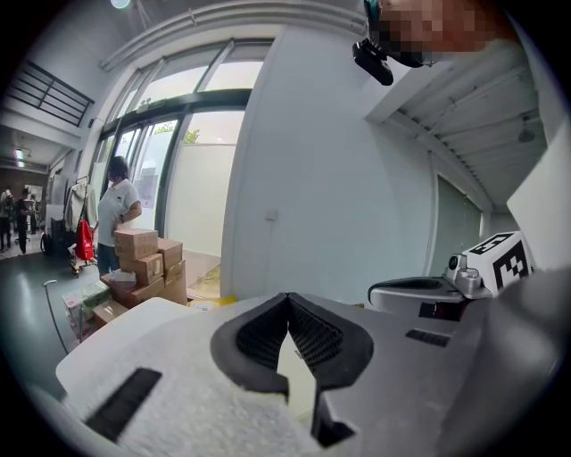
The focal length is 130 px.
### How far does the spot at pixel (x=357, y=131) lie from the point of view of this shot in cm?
105.8 cm

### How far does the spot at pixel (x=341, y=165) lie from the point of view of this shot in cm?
105.3 cm

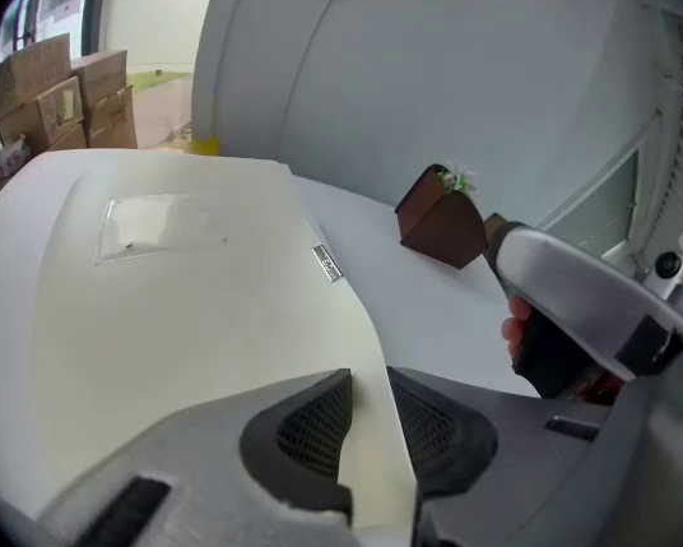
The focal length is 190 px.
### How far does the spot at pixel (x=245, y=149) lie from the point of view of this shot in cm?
68.0 cm

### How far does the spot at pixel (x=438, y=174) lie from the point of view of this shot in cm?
25.9 cm

